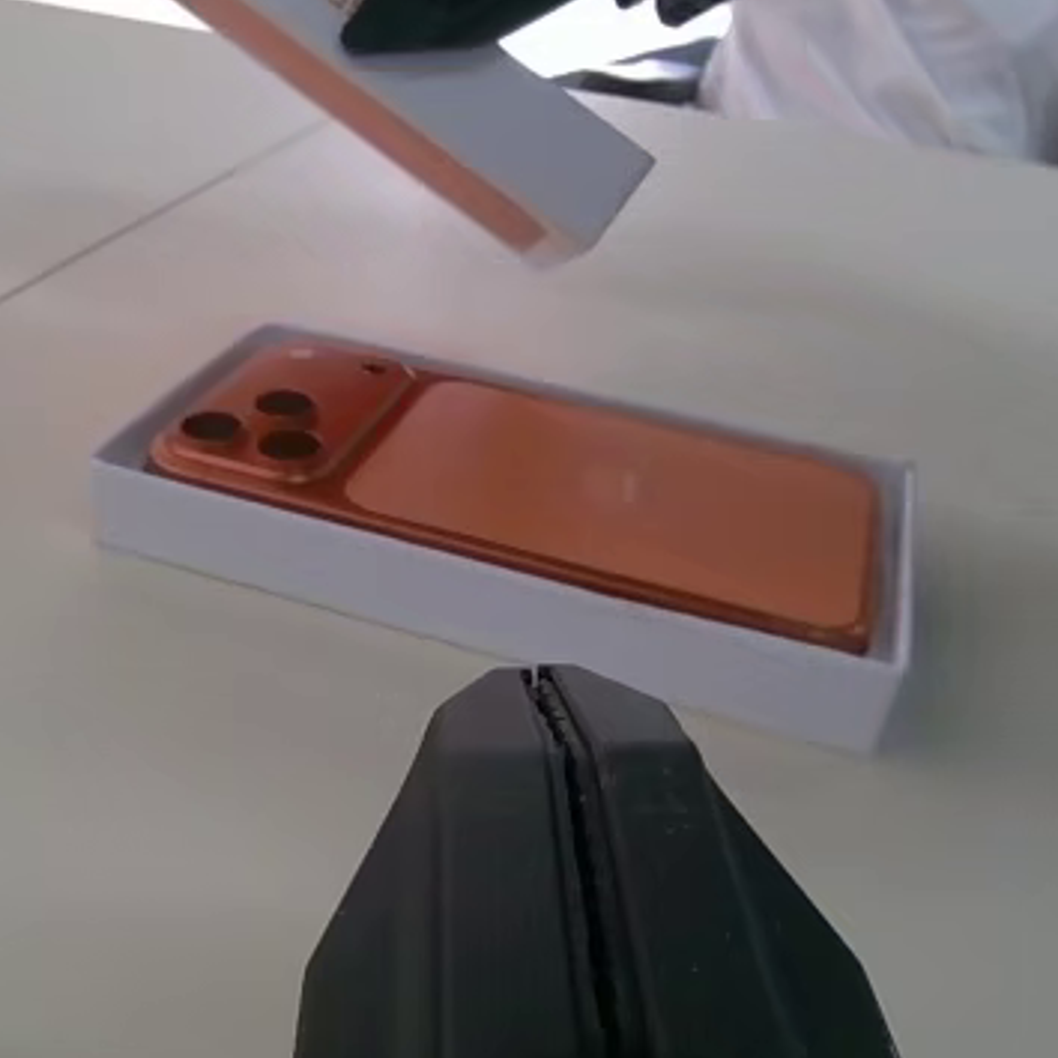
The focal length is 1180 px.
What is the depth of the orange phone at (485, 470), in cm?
26.9
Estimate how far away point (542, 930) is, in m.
0.063
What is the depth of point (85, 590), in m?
0.266
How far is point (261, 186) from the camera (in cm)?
51.3
